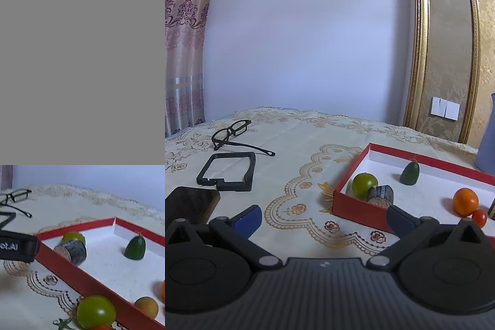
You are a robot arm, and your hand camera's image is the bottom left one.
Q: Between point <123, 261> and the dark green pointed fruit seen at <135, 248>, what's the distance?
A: 26 mm
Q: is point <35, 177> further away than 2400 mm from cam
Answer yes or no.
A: no
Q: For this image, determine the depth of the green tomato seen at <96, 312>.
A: 170 mm
